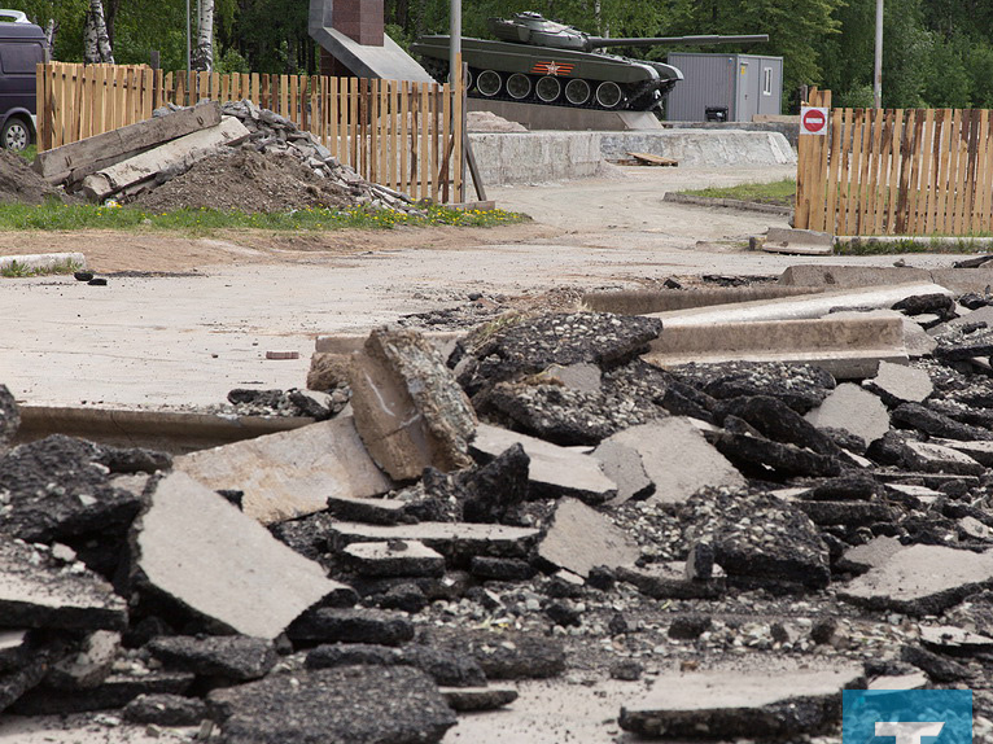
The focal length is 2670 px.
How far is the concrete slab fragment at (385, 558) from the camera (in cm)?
835.9
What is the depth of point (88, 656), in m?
6.793
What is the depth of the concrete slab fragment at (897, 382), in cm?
1433.6
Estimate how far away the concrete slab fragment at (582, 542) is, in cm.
918.0
